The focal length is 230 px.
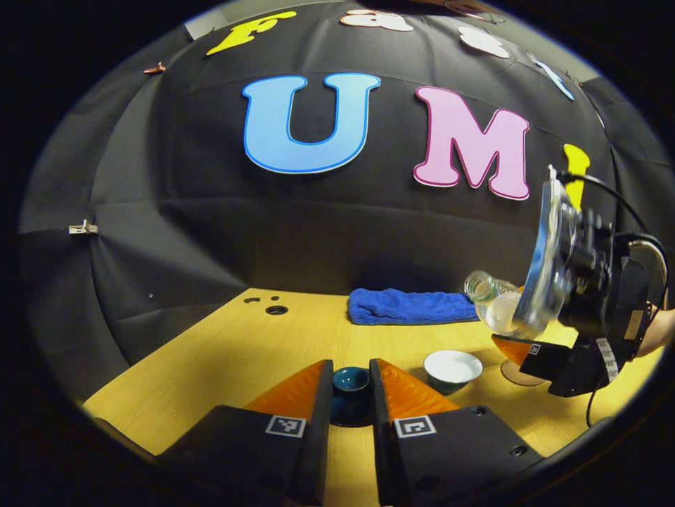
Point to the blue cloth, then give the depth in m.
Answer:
[413, 307], 0.509 m

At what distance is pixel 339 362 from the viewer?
0.32 meters

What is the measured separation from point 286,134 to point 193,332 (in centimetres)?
51.1

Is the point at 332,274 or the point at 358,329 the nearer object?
the point at 358,329

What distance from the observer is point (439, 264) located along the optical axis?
1.804ft

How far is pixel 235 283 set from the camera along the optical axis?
2.062ft

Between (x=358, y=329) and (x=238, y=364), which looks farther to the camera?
(x=358, y=329)

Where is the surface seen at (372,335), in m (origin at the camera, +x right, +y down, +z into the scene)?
(0.068, 0.185, 0.416)

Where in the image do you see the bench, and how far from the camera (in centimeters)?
(233, 352), 31.4 centimeters

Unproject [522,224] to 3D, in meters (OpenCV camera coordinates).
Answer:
(0.526, -0.097, 0.477)

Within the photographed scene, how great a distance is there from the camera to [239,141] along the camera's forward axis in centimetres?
43.9

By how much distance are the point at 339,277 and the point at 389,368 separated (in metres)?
0.48

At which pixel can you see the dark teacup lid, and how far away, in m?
(351, 380), 0.116 m

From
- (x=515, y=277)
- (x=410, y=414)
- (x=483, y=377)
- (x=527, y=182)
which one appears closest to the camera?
(x=410, y=414)

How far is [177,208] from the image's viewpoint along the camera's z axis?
498 mm

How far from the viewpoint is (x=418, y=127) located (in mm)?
426

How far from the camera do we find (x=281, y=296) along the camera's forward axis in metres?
0.62

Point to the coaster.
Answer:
(518, 374)

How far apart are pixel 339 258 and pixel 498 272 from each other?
470mm

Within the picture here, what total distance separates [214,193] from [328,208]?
29.8 cm

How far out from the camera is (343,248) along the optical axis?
55.9 cm

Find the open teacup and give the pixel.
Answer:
(453, 367)
